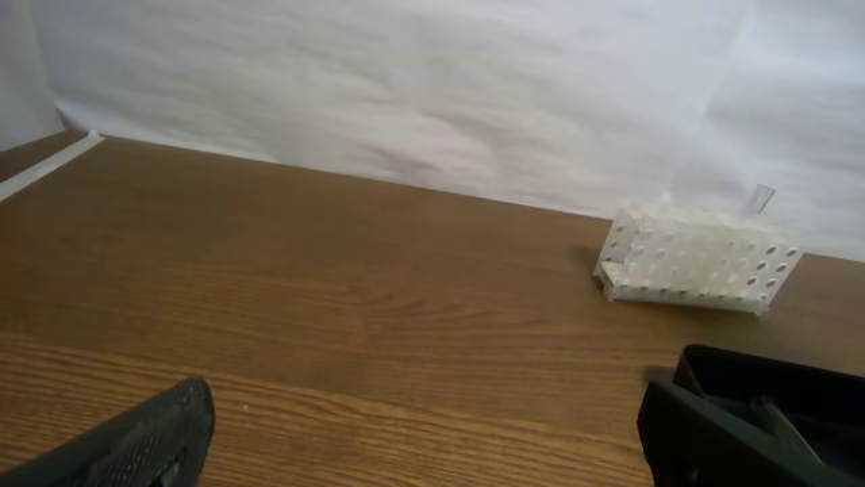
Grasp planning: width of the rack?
3.9 inches
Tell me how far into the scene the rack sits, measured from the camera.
17.4 inches
